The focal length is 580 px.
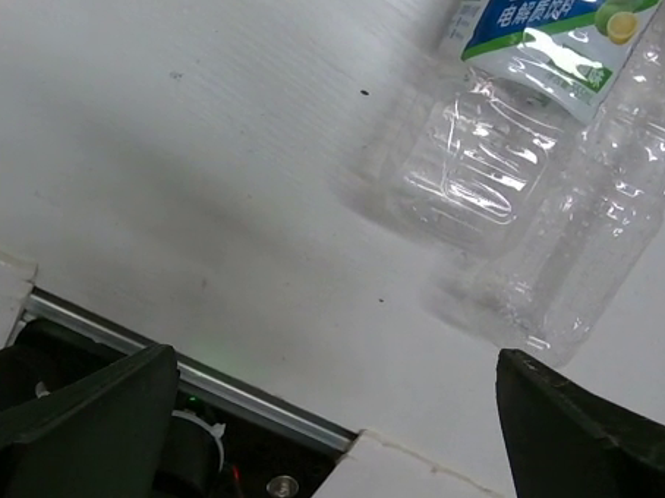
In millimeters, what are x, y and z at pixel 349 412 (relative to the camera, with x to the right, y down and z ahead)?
(11, 101, 350)

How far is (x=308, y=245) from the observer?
0.31 m

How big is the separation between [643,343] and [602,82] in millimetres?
195

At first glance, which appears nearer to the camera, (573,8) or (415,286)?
(573,8)

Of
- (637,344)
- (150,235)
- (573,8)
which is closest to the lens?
(573,8)

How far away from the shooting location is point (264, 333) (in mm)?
325

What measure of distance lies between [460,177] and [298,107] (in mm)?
87

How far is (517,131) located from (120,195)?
189 mm

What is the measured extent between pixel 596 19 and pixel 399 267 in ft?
0.50

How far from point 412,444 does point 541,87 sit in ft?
0.79

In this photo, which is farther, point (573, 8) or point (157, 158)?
point (157, 158)

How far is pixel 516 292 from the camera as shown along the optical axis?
12.77 inches

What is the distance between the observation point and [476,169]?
236 mm

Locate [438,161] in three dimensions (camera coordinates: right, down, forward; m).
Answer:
(0.047, -0.038, 0.254)

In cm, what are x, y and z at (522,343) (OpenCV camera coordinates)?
(11.4, 5.7, 33.8)

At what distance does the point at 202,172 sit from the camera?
0.944 feet

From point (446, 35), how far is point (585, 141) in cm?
9.5

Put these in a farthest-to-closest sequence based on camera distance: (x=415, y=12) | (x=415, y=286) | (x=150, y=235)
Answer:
1. (x=415, y=286)
2. (x=150, y=235)
3. (x=415, y=12)

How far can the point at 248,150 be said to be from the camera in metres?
0.28

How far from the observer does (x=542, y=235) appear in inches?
12.26

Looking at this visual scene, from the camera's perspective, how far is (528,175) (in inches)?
9.26

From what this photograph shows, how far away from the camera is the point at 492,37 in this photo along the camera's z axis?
216 millimetres
